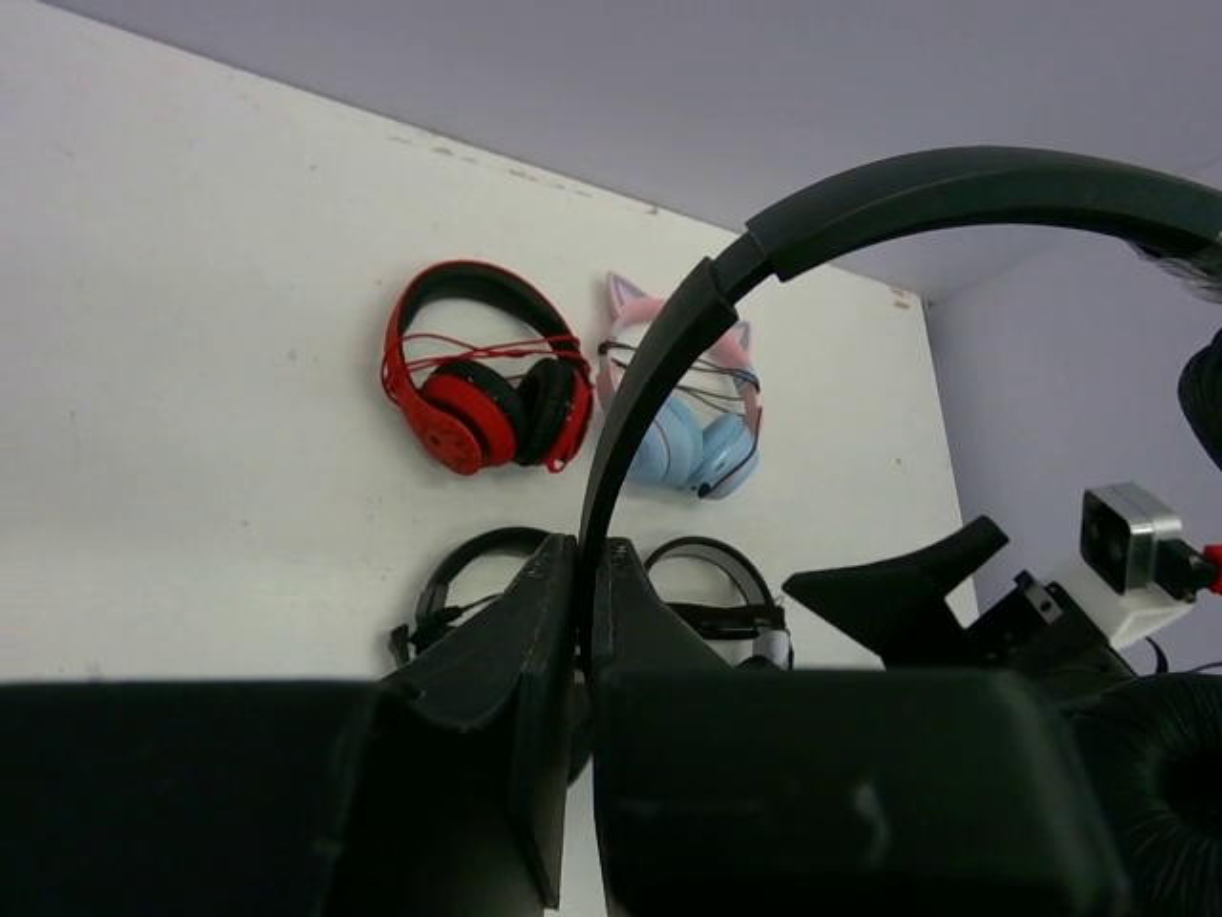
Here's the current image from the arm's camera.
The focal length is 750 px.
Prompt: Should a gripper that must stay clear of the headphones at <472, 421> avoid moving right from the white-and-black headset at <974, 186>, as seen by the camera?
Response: no

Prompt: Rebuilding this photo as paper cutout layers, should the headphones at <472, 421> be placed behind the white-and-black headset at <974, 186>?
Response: yes

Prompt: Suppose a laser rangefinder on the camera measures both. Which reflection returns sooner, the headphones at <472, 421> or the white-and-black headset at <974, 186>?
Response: the white-and-black headset

